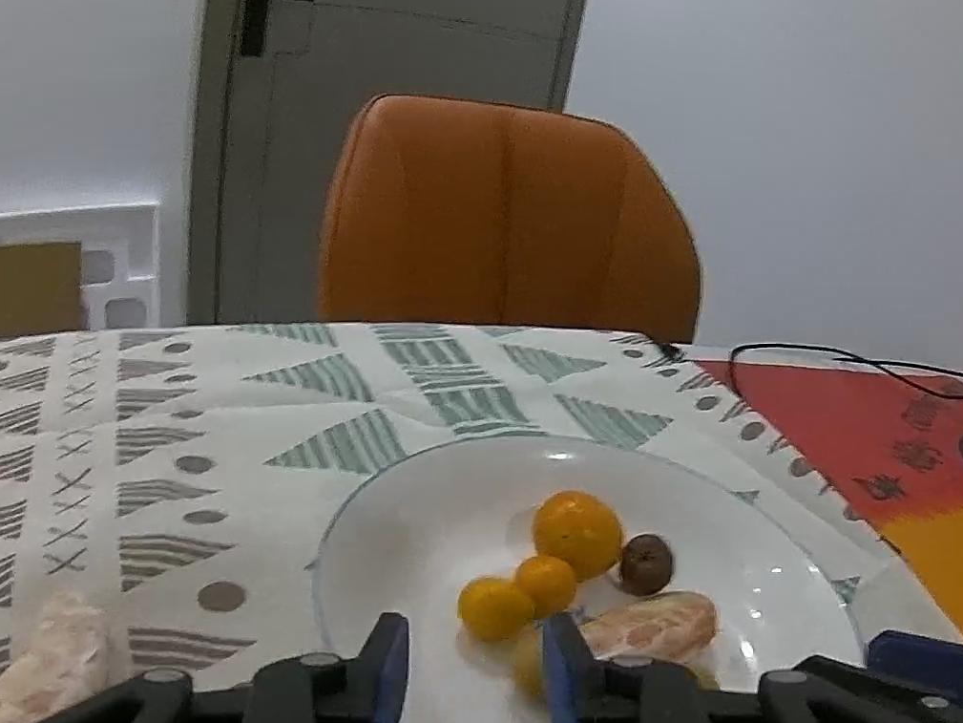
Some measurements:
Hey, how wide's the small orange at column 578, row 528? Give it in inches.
1.5
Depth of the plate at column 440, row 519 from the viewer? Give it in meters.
0.293
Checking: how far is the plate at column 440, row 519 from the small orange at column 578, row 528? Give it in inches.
2.2
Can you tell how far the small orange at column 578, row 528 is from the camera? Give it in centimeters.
28.4
